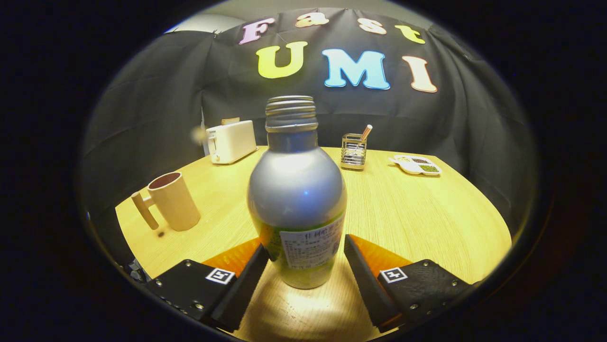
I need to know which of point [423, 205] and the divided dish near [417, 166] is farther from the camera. The divided dish near [417, 166] is the more distant one.
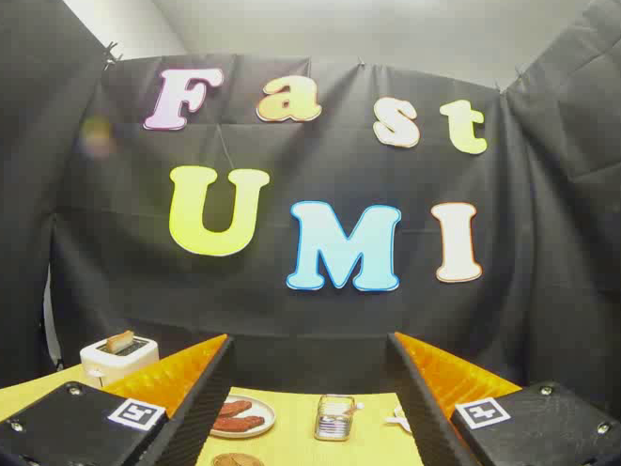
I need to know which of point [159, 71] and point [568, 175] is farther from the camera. Point [159, 71] is the more distant one.
